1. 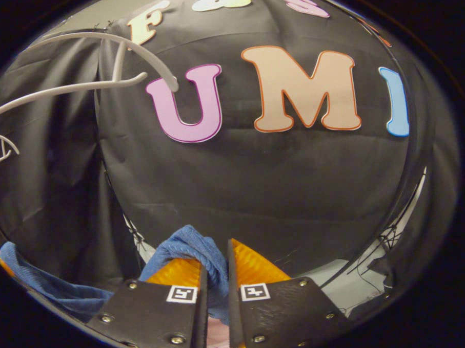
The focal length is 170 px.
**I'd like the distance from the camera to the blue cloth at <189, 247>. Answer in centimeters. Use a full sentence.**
The blue cloth at <189, 247> has a depth from the camera of 10.4 cm.

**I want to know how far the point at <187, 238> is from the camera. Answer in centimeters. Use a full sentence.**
The camera depth at the point at <187, 238> is 10.8 cm.

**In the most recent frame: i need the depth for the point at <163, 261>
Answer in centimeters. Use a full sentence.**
The camera is separated from the point at <163, 261> by 9.9 cm.

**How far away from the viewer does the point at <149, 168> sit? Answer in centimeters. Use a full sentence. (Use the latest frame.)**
Looking through the camera, the point at <149, 168> is about 52.3 cm away.

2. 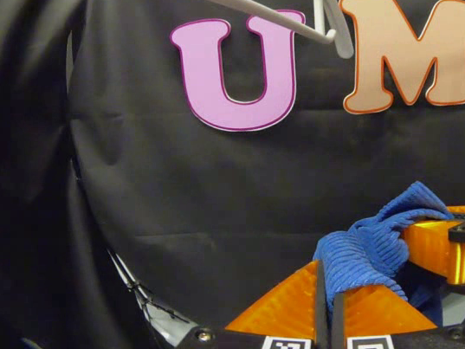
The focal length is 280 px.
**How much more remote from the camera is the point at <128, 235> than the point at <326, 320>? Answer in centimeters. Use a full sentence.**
Along the optical axis, the point at <128, 235> lies beyond the point at <326, 320> by 71.1 cm.

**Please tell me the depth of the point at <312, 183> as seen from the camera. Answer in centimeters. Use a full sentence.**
The z-distance from the camera to the point at <312, 183> is 58.9 cm.

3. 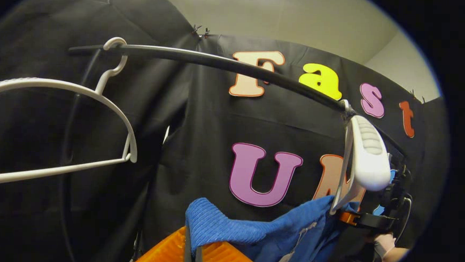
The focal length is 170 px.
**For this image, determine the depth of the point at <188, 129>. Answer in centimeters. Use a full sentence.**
The photo places the point at <188, 129> at a depth of 84.3 cm.

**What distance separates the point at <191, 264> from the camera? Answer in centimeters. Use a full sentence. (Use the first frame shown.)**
By my estimate, the point at <191, 264> is 9.3 cm from the camera.

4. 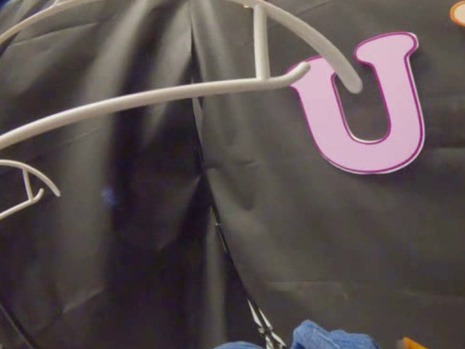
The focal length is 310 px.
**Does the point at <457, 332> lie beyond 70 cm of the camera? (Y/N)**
N

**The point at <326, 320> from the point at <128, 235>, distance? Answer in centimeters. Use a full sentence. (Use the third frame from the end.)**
The point at <326, 320> and the point at <128, 235> sit about 81.0 cm from each other.

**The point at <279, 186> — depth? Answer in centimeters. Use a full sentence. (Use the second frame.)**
By my estimate, the point at <279, 186> is 61.1 cm from the camera.

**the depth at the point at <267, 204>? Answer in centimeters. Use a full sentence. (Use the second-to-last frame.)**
The point at <267, 204> has a depth from the camera of 66.8 cm.

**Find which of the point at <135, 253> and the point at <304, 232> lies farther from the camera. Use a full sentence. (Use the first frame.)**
When the point at <135, 253> and the point at <304, 232> are compared by camera distance, the farther is the point at <135, 253>.

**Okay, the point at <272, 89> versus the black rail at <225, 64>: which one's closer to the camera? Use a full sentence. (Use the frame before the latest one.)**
In the comparison between the point at <272, 89> and the black rail at <225, 64>, the closer to the camera is the black rail at <225, 64>.

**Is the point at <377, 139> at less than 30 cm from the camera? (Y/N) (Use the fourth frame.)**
N

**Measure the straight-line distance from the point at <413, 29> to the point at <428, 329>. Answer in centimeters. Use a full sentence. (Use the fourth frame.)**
distance from the point at <413, 29> to the point at <428, 329> is roughly 62.6 cm

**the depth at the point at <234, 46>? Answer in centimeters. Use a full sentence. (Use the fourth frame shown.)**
Seen from the camera, the point at <234, 46> lies at a depth of 71.1 cm.

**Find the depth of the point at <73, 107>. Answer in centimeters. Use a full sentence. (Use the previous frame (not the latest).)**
The point at <73, 107> appears at a camera distance of 12.4 cm.

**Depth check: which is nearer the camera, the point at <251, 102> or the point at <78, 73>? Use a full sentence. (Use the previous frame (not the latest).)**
For the point at <251, 102> versus the point at <78, 73>, closer to the camera is the point at <78, 73>.

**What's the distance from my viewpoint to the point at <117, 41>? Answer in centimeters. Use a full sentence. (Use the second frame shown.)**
Along the camera's viewing axis, the point at <117, 41> is 60.8 cm out.

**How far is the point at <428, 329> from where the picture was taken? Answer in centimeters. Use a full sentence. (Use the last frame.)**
The camera sees the point at <428, 329> at a depth of 40.2 cm.

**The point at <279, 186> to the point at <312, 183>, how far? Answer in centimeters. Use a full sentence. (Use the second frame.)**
The straight-line distance between the point at <279, 186> and the point at <312, 183> is 7.4 cm.

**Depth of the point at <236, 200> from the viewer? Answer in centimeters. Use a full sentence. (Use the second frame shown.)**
Measured from the camera, the point at <236, 200> is 65.4 cm away.

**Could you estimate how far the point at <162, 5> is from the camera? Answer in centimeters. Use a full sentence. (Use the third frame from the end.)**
By my estimate, the point at <162, 5> is 55.6 cm from the camera.

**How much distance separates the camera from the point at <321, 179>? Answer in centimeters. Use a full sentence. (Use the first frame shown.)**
Looking through the camera, the point at <321, 179> is about 44.1 cm away.

